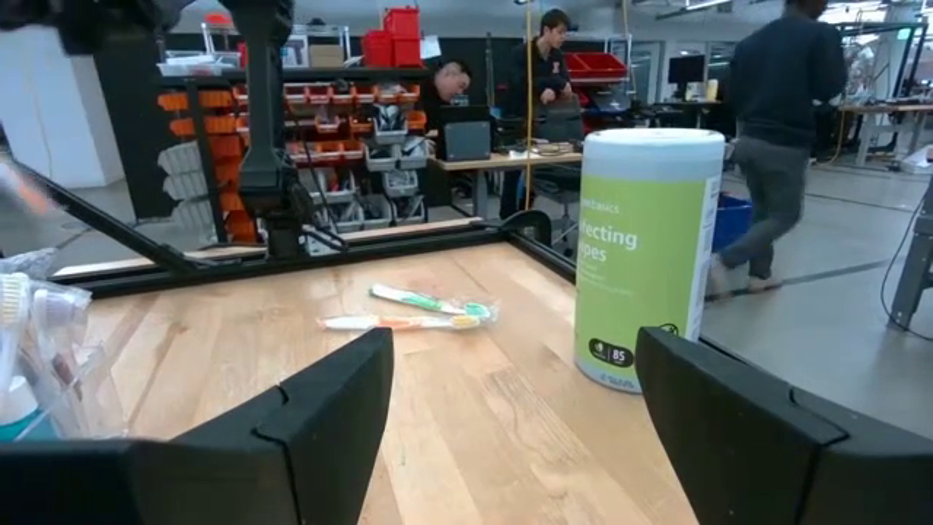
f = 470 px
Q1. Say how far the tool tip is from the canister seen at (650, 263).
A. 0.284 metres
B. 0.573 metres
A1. A

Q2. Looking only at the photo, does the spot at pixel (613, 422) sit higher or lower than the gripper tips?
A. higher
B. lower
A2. B

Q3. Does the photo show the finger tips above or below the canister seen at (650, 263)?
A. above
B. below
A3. B

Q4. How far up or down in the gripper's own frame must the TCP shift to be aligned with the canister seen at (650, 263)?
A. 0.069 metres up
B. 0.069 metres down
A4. B

